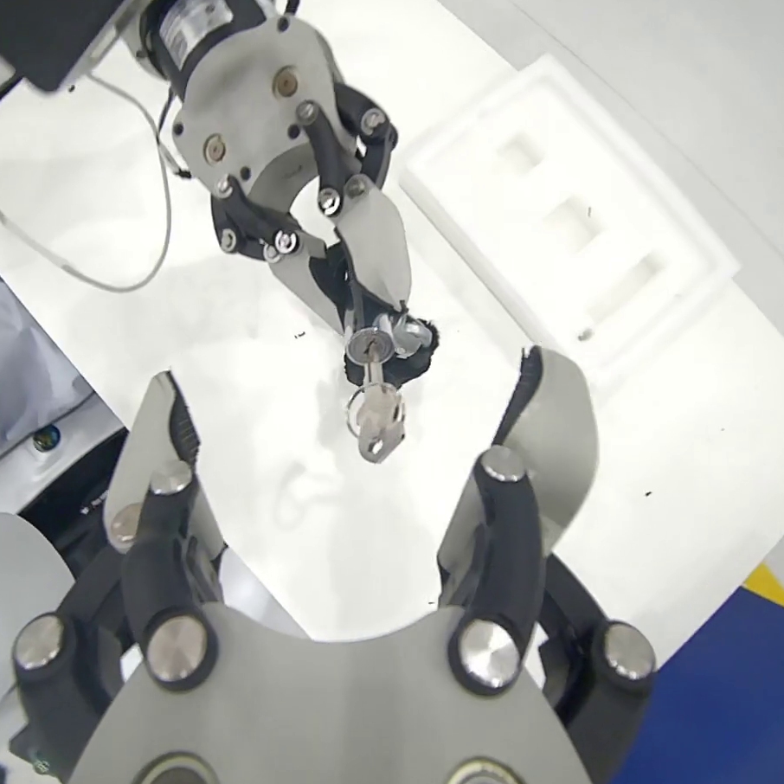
(1) Tell me the distance between the camera and the white foam tray. Give it in m. Roughly is fine. Reply in plain English.
Solution: About 0.43 metres from the camera.
(2) Could you tell me how long the white foam tray is in the real world (m)? Roughly is fine. Reply in plain English.
Solution: around 0.33 metres
